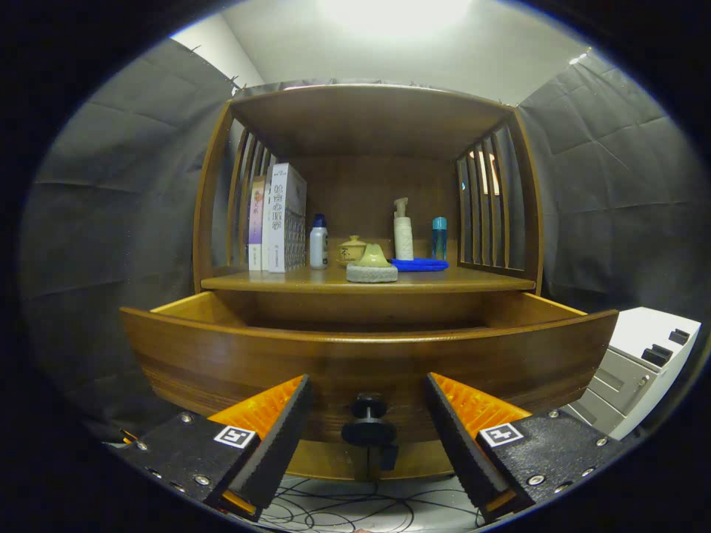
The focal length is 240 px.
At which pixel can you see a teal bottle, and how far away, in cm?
[439, 237], 57.2 cm

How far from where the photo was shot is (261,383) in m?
0.153

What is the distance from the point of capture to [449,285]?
0.319 metres

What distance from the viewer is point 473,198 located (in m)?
0.545

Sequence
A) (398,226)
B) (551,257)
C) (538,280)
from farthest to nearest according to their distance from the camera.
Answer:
(551,257), (398,226), (538,280)

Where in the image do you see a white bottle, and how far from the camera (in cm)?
(318, 242), 53.3 cm

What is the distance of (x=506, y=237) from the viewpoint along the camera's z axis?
0.408 m

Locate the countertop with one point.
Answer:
[302,279]

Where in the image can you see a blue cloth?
(420,263)

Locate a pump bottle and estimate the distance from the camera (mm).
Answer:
[404,232], 580 mm

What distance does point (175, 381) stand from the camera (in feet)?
0.525

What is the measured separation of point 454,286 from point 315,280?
0.673 feet

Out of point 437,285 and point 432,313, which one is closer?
point 437,285

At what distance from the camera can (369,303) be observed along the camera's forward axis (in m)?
0.476

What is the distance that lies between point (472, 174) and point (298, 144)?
0.467 m

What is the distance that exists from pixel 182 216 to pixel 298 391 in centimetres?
102.2

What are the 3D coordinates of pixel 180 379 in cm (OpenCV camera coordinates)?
(-16.8, 11.9, 15.9)

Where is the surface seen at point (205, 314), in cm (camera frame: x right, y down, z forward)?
(-22.7, 8.1, 30.9)

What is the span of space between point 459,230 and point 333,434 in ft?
2.170

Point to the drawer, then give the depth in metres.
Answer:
[369, 355], 0.148 metres

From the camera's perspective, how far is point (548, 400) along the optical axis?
14.4cm

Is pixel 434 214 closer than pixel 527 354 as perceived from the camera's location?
No

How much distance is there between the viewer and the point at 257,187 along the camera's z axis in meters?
0.493
